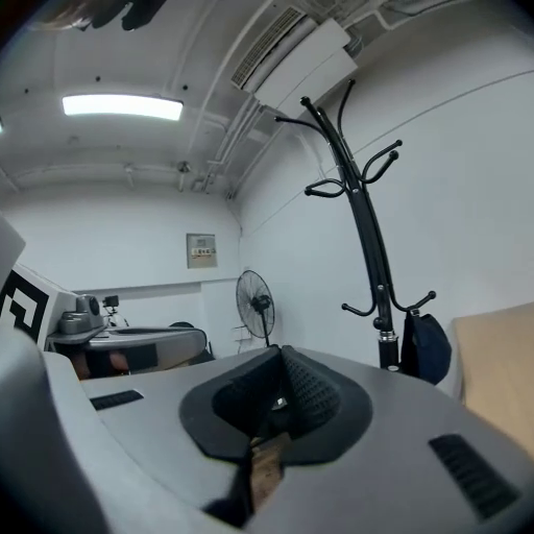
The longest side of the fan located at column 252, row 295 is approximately 87.9 centimeters.
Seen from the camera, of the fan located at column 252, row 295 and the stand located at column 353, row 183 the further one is the fan.
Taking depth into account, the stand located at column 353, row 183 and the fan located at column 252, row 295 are 179.1 centimeters apart.
